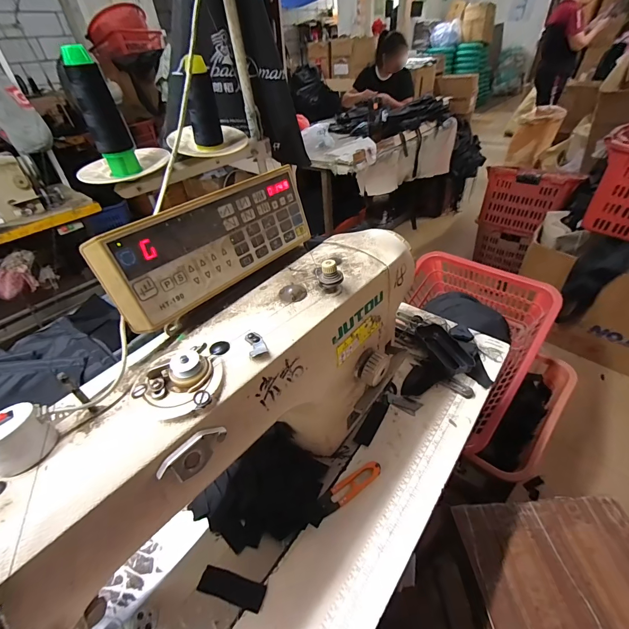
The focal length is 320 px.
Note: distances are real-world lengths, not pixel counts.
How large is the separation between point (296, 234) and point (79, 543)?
1.057 feet

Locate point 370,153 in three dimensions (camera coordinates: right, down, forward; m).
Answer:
(0.252, -0.726, 1.456)

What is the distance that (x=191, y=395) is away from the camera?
238 millimetres

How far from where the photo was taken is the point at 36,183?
1223 millimetres

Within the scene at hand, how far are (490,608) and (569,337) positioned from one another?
4.227 ft

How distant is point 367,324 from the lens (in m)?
0.37

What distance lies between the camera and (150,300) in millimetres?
277

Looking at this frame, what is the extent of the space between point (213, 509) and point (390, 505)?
21.3 cm

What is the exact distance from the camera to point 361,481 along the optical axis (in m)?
0.41

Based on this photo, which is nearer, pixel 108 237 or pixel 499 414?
pixel 108 237

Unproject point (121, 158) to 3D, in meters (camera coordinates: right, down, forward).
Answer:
(-0.260, -0.210, 0.436)

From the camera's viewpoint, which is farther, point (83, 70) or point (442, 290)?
point (442, 290)

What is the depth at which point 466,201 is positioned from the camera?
2.44 m

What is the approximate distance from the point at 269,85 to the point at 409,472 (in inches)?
24.47

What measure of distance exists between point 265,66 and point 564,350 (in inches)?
63.45

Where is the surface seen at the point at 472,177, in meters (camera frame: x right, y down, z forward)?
(1.189, -1.026, 2.432)

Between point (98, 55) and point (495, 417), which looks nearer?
point (495, 417)

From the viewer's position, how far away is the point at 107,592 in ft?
1.12

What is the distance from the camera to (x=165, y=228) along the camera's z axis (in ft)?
0.91

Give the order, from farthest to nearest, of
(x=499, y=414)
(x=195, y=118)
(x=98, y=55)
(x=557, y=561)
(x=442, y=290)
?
1. (x=98, y=55)
2. (x=442, y=290)
3. (x=499, y=414)
4. (x=557, y=561)
5. (x=195, y=118)

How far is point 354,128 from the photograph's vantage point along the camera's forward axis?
5.996 ft

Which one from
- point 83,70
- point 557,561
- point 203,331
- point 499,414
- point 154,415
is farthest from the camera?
point 499,414

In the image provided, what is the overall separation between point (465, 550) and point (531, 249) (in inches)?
48.00
